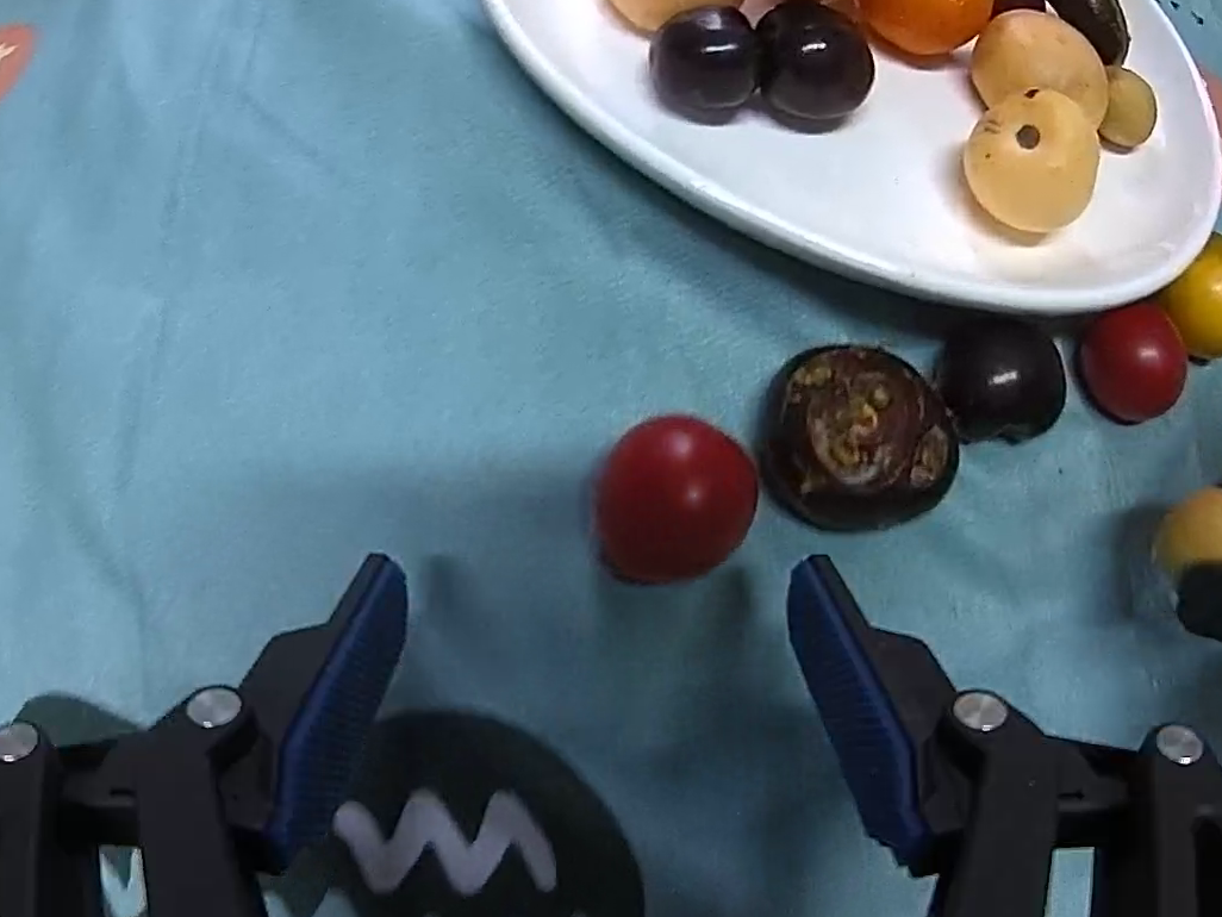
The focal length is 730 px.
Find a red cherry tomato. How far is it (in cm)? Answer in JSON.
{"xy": [677, 493], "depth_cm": 12.6}
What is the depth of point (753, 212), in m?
0.138
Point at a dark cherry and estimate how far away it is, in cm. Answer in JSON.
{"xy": [816, 57], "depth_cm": 16.3}
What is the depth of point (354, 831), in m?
0.115
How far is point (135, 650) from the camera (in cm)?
12.4
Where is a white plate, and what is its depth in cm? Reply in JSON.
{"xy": [868, 198], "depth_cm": 17.5}
